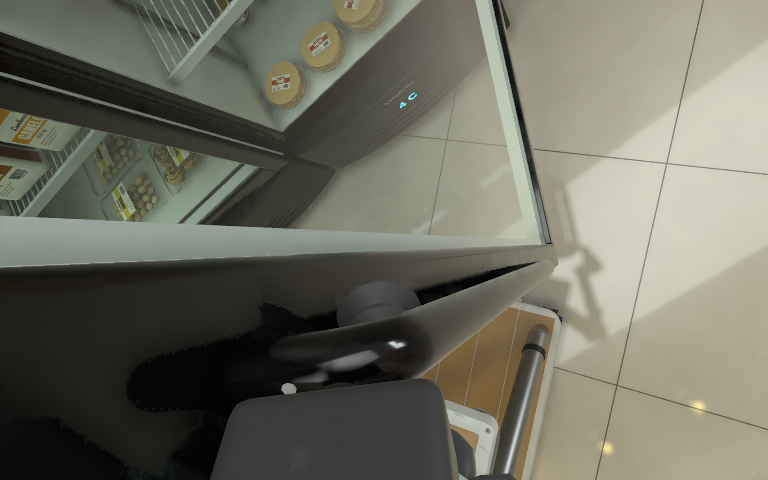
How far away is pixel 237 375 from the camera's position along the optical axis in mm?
94

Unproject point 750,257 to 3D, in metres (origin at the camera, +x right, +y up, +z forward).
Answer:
(0.930, -0.044, 1.157)

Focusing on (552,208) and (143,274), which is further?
(552,208)

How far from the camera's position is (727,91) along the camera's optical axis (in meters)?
1.178

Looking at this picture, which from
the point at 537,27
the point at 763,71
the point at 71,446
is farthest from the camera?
the point at 537,27

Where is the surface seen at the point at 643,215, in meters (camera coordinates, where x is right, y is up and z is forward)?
(0.715, 0.068, 1.256)

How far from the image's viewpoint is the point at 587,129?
131.5 cm

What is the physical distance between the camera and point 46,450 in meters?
0.066

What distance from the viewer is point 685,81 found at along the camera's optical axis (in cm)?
121.7

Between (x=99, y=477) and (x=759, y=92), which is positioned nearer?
(x=99, y=477)

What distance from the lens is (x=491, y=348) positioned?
50.68 inches

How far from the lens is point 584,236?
131.7 cm

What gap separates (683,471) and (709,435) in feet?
0.396

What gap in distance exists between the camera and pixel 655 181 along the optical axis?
1.244m

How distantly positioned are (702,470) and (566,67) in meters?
1.161

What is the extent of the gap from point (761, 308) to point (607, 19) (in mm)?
871

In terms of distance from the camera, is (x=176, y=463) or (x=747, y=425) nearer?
(x=176, y=463)

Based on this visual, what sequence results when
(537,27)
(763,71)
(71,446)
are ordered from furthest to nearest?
(537,27) → (763,71) → (71,446)

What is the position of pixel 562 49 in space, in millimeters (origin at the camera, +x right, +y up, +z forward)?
(526, 562, 1344)

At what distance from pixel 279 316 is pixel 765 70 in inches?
58.76

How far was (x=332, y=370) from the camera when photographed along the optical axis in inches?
3.35

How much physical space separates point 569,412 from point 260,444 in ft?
4.815

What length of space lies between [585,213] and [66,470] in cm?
140.2
